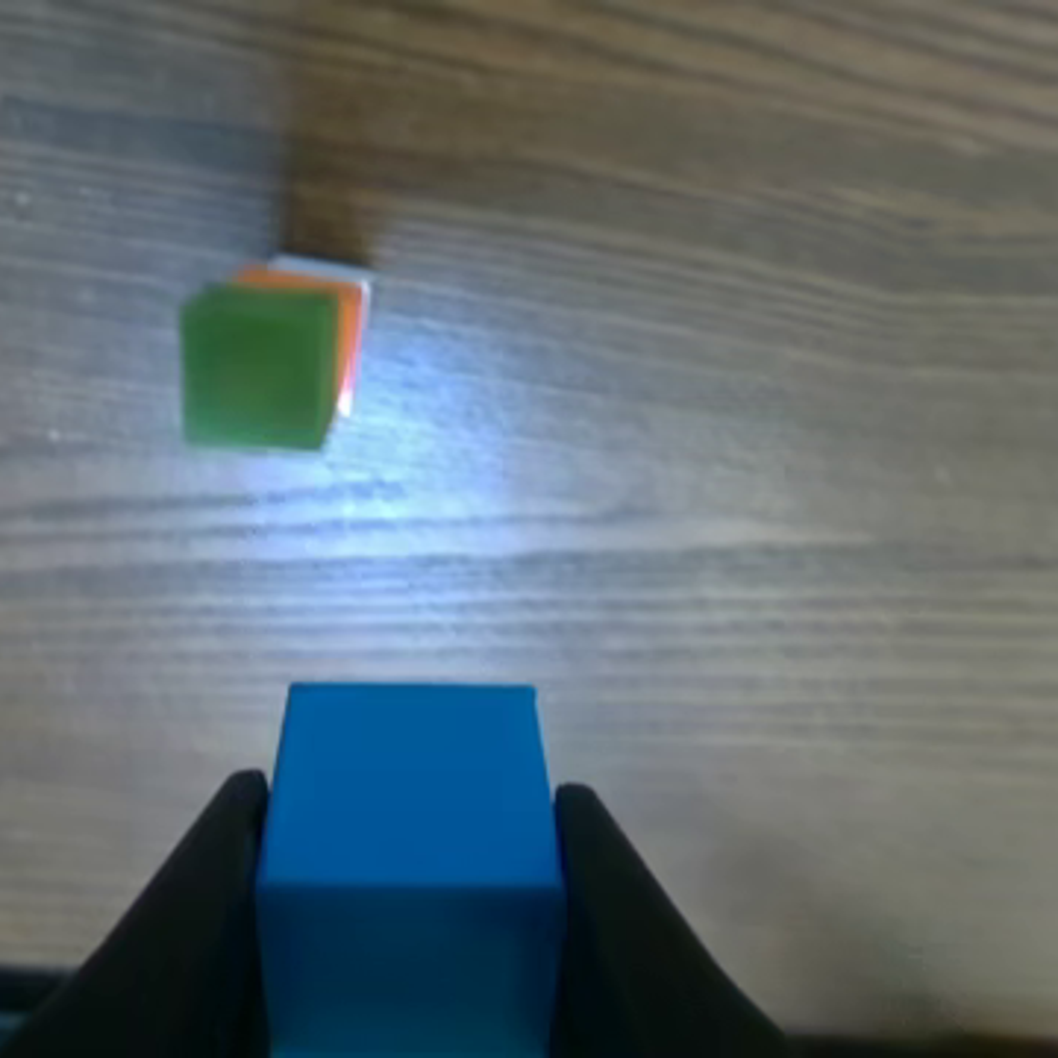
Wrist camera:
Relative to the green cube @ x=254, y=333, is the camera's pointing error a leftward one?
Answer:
no
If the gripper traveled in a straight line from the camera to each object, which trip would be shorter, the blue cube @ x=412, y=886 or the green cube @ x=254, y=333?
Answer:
the blue cube
